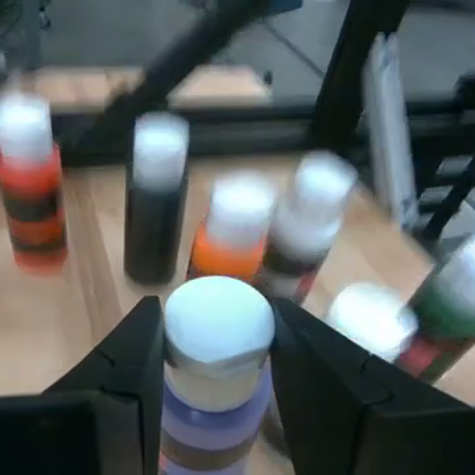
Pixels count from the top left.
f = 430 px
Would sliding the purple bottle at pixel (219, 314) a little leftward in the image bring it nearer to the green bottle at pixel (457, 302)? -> No
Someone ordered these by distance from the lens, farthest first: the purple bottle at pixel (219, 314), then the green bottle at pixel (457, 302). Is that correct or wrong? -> Wrong
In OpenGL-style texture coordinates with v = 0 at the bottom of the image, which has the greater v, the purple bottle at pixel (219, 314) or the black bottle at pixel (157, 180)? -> The black bottle
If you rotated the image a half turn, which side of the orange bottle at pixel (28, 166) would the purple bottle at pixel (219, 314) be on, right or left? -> Left
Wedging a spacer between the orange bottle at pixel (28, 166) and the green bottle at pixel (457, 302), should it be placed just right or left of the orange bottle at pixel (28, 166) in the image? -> Right
